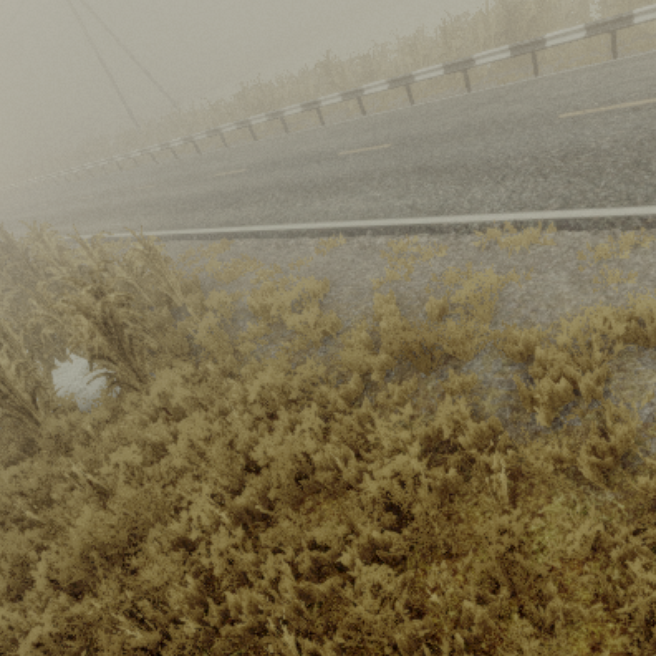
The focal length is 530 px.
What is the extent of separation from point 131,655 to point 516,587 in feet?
10.0

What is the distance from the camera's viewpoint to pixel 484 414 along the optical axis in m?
5.03

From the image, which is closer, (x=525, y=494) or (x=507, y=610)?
(x=507, y=610)

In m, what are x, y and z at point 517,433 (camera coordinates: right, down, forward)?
(1.75, 0.97, 4.70)

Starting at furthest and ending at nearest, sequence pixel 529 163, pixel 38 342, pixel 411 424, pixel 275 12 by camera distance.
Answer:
pixel 275 12, pixel 38 342, pixel 529 163, pixel 411 424

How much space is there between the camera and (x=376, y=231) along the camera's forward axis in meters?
9.48

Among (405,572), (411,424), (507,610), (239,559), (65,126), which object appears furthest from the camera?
(65,126)

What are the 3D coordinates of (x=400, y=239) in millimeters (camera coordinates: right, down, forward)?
(1236, -1461, 8951)

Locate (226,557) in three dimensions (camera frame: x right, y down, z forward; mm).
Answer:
(-884, 2027, 4597)

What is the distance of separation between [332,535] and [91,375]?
7.39m

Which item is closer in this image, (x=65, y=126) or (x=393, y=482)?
(x=393, y=482)

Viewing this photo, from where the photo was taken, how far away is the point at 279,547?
4393mm

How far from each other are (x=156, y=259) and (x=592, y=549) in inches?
340

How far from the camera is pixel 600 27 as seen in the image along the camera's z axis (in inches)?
478

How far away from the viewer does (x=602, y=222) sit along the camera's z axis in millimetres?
6743

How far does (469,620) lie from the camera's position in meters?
3.53

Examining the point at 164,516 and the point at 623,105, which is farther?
the point at 623,105

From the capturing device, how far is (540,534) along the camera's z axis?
12.9 ft

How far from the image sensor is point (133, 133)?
30.8 metres

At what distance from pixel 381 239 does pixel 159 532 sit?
19.7ft
